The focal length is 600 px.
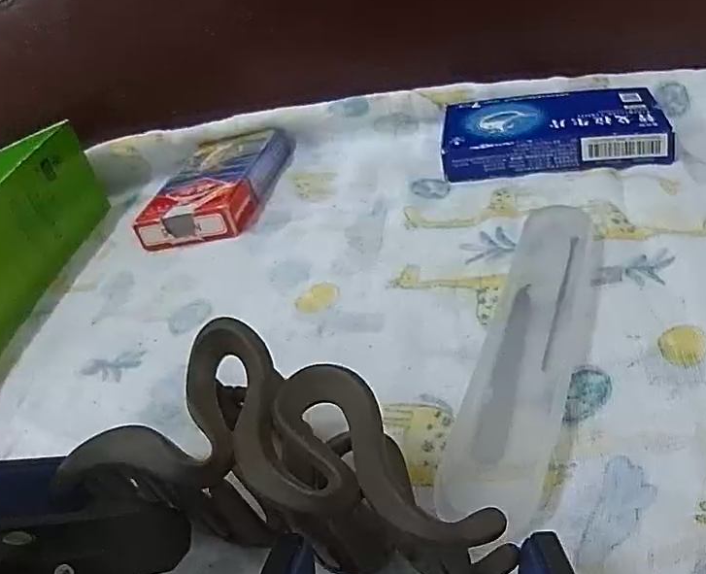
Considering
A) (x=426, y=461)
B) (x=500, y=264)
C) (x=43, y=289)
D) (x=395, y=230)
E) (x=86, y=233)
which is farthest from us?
(x=86, y=233)

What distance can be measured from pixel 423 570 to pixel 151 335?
16.1cm

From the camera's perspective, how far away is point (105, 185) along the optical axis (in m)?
0.377

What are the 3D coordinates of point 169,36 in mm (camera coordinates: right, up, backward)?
(-110, 151, -322)

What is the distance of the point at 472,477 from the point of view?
14.5 centimetres

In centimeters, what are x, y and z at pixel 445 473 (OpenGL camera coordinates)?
(2.4, -4.8, -14.8)

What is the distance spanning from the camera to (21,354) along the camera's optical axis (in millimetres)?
263

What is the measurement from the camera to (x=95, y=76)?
34.5 centimetres

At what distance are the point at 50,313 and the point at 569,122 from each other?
0.883ft

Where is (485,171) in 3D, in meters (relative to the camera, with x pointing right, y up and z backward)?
(0.058, 0.053, -0.263)

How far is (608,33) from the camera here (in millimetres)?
271

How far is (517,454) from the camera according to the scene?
0.483ft

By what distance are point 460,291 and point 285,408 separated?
92mm

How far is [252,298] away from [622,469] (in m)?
0.154

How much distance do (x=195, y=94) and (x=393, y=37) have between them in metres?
0.123

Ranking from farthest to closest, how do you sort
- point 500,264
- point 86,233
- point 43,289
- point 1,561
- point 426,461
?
point 86,233 → point 43,289 → point 500,264 → point 426,461 → point 1,561

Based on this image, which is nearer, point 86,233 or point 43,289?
point 43,289

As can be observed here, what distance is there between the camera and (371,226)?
0.255 meters

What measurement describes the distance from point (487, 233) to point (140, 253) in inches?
7.01

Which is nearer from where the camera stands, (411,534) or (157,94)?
(411,534)

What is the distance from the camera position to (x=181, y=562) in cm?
14.6

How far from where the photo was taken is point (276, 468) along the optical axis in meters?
0.123

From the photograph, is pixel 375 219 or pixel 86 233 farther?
pixel 86 233
